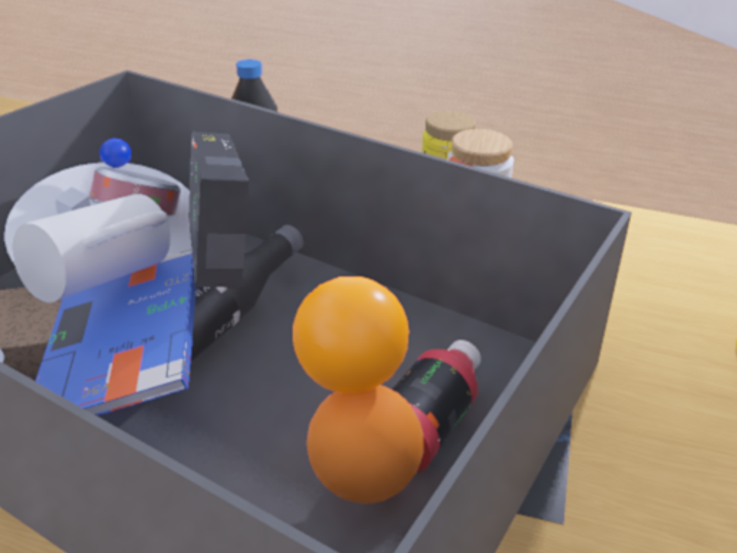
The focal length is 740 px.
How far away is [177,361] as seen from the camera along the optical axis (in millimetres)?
572

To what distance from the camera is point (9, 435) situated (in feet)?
1.642

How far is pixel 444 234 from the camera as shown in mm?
732

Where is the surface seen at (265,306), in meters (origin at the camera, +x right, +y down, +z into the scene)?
(-0.106, 0.031, 0.781)

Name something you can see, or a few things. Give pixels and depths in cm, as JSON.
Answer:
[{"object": "box", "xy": [217, 210], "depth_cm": 59.1}, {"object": "block", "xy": [71, 200], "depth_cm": 76.4}, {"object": "mug", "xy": [88, 247], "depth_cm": 59.8}, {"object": "ball", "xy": [115, 152], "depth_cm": 76.6}]

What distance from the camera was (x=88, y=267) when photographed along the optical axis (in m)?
0.603

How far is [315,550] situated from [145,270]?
1.306 feet

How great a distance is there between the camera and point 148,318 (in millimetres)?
626

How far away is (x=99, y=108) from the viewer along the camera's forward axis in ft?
2.812

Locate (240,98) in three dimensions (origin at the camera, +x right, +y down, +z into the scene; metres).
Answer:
(-0.150, -0.210, 0.875)

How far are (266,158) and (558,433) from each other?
42.0 cm

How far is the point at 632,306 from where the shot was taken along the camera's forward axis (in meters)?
0.787

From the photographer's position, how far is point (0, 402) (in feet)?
1.577

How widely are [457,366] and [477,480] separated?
19.5 centimetres
